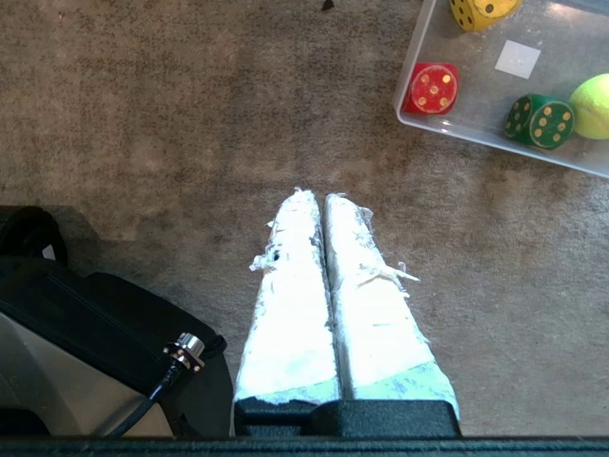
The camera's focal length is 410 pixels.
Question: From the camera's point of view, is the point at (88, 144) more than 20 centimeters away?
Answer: Yes

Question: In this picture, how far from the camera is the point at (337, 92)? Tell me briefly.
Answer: The camera is 46.2 centimeters from the point at (337, 92).

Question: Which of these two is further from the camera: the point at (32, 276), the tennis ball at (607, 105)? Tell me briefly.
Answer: the tennis ball at (607, 105)

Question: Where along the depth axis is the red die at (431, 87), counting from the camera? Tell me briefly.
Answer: About 41.0 centimeters from the camera.

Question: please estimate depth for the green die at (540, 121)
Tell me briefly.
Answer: Roughly 42.6 centimeters.

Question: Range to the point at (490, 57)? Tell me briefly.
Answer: 45.1 centimeters from the camera.

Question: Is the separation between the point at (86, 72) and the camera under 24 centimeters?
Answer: No

